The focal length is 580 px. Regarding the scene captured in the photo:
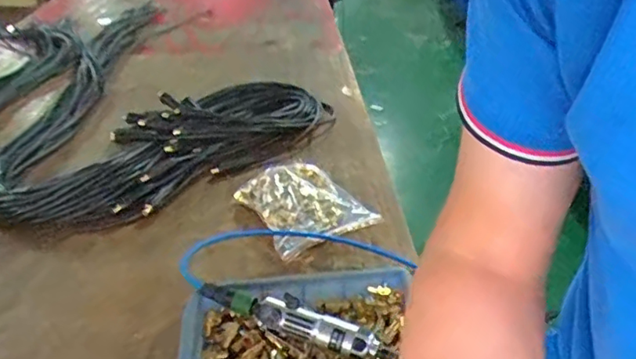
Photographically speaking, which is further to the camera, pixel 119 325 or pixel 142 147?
pixel 142 147

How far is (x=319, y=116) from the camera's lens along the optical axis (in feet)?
4.587

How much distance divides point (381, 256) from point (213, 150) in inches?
17.85

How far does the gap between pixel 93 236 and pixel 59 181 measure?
124 millimetres

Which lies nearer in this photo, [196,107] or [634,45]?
[634,45]

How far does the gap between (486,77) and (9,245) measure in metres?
0.887

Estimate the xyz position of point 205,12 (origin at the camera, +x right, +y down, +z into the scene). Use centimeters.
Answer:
(-45.2, -67.1, 235.5)

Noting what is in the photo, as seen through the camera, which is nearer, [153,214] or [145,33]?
[153,214]

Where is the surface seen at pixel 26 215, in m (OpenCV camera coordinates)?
(-0.510, 0.064, 1.029)

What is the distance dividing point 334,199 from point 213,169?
0.275 metres

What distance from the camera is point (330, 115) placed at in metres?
1.433

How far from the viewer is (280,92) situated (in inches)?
55.93

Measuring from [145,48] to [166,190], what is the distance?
898mm

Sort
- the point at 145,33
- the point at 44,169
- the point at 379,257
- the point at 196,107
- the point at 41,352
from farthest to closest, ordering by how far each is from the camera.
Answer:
the point at 145,33 > the point at 196,107 > the point at 44,169 > the point at 379,257 > the point at 41,352

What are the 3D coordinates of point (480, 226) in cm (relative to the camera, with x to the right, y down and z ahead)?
(10.9, 3.2, 38.5)

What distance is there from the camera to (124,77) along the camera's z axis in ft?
5.660

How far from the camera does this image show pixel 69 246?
0.989m

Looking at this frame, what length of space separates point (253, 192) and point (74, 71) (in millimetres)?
933

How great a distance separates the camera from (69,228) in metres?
1.023

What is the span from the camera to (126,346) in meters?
0.800

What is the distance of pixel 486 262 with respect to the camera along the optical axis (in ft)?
1.240

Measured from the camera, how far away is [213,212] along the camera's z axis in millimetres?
1095

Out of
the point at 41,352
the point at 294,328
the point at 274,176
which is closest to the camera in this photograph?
the point at 294,328
